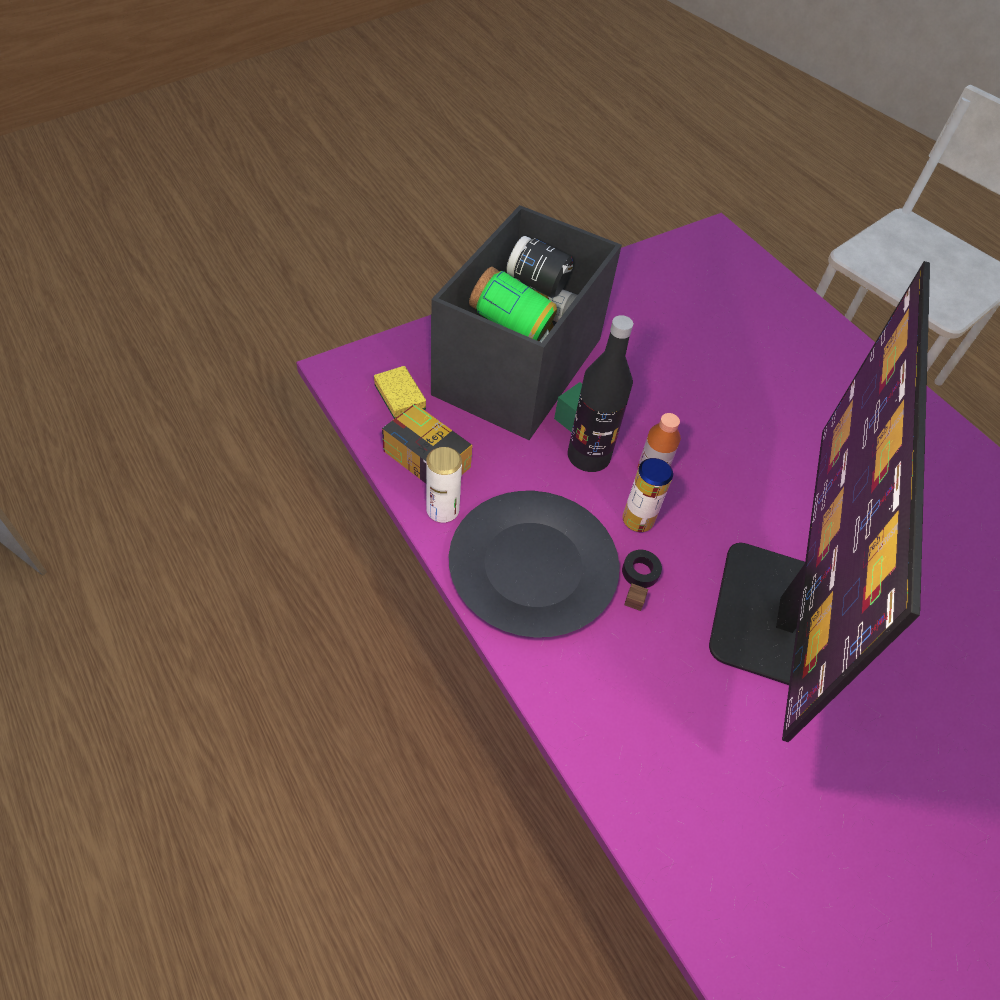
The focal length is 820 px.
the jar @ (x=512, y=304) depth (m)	1.30
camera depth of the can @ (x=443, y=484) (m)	1.22
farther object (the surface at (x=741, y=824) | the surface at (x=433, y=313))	surface at (x=433, y=313)
